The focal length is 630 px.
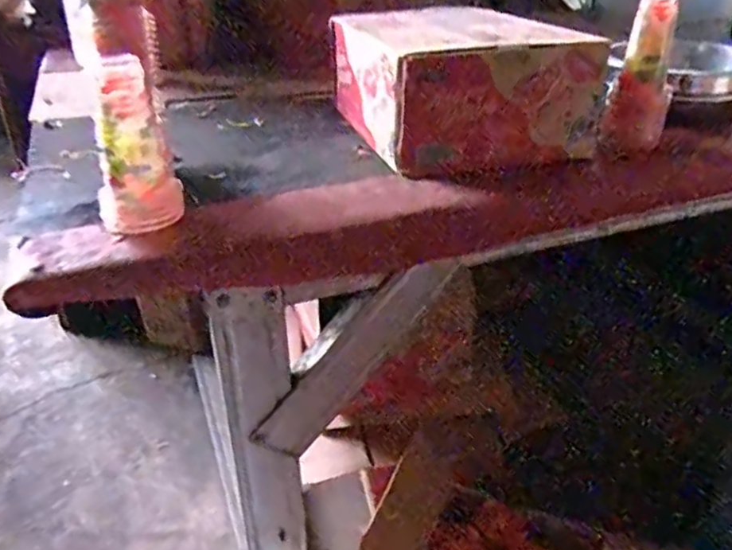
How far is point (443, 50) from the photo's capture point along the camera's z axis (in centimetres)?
62.4

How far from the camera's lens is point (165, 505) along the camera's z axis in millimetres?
1150

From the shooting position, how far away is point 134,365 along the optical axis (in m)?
1.474

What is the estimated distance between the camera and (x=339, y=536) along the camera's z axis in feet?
3.453

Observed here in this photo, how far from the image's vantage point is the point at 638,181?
0.756 metres

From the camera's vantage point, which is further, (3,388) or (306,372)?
(3,388)

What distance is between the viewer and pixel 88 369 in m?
1.462

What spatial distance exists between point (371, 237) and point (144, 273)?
21.8cm

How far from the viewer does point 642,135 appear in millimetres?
739

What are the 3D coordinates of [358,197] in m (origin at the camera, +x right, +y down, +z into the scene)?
(-0.007, -0.077, 0.627)

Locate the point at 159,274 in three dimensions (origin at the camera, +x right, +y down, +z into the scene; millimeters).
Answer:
(-184, -1, 565)

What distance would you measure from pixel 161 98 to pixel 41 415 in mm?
795

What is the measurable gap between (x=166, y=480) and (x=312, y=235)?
773 mm

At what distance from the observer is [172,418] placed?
1303 millimetres

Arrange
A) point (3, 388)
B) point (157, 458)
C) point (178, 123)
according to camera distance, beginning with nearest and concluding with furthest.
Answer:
1. point (178, 123)
2. point (157, 458)
3. point (3, 388)

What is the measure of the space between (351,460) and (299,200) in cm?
56.9

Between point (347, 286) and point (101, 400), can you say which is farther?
point (101, 400)

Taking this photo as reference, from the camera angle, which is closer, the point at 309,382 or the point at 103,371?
the point at 309,382

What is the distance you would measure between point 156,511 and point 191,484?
7.2 centimetres

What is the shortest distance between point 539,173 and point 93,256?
478 millimetres

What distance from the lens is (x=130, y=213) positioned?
57.4 centimetres

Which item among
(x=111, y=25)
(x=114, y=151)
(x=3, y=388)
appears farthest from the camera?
(x=3, y=388)

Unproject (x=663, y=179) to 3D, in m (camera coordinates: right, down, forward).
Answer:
(0.362, -0.116, 0.756)
